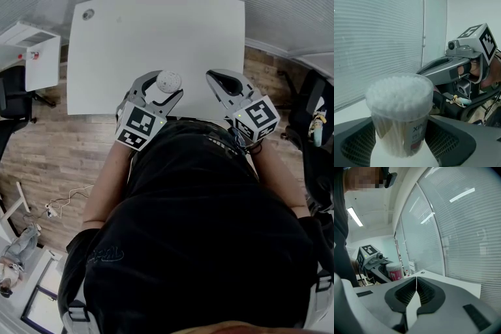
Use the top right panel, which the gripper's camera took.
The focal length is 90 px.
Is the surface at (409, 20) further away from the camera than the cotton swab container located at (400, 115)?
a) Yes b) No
a
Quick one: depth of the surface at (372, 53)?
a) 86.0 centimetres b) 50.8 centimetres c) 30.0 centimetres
b
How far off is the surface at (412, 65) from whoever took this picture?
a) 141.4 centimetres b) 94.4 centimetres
b
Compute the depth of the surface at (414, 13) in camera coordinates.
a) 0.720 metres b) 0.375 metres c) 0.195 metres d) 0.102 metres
a
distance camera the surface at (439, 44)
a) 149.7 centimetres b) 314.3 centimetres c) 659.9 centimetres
a
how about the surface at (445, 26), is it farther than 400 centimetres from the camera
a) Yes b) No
b
